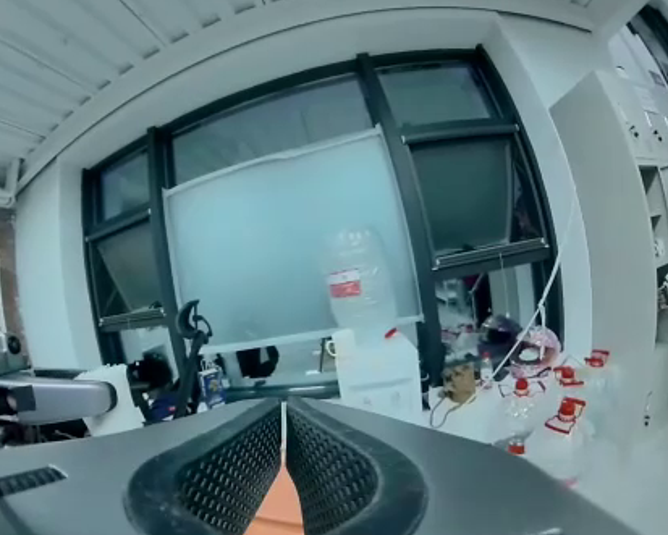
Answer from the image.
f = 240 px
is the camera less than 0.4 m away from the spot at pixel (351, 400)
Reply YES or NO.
NO.

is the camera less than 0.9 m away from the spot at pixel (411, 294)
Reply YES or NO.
NO.

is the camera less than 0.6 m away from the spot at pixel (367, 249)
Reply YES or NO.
NO.

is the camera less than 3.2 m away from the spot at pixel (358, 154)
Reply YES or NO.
YES.

